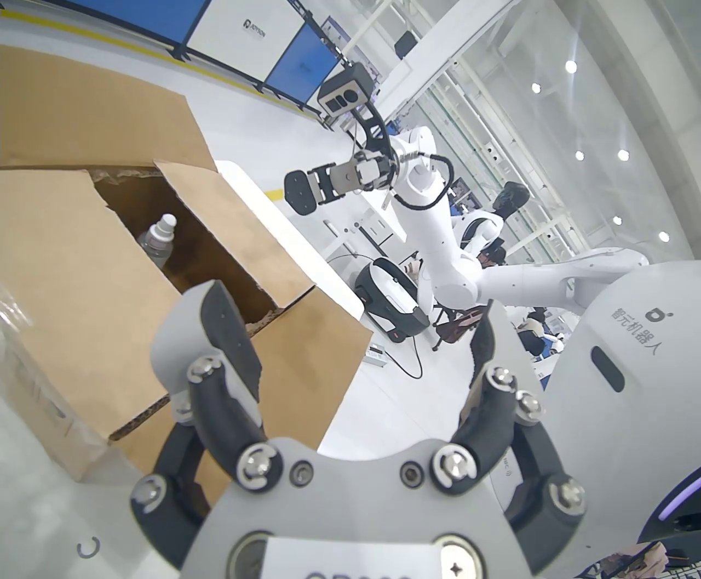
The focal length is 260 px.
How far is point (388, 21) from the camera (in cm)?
465.0
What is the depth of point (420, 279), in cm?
213.8
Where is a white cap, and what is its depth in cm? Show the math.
Pixel: (159, 236)
Opposite edges: (156, 238), (176, 218)
Size in the image = √((176 - 156)² + (238 - 218)²) = 28 px
Actual size ≈ 3.5 cm
Depth = focal length · actual size / size in the image = 260 · 3.5 / 28 = 32.5 cm
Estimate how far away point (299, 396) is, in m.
0.26
